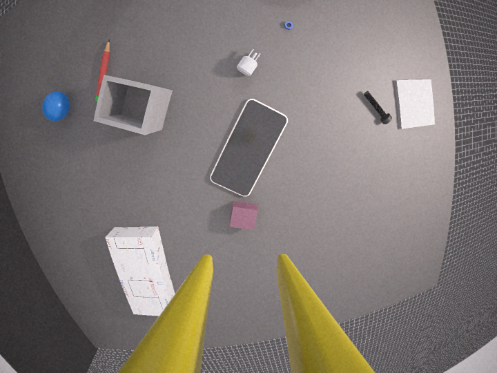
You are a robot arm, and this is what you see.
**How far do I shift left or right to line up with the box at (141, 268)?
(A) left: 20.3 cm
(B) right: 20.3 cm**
A

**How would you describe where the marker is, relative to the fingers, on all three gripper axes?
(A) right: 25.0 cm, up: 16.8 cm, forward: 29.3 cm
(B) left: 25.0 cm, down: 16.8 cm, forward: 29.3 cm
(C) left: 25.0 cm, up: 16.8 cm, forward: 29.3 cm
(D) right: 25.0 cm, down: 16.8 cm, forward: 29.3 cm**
C

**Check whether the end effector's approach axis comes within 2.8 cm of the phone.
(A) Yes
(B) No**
A

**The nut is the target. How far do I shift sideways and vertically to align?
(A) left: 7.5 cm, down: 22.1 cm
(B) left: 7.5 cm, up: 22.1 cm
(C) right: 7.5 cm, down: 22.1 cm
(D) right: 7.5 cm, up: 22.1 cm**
D

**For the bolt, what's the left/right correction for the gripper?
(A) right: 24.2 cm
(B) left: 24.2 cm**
A

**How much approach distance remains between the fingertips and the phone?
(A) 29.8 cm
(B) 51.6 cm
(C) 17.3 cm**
A

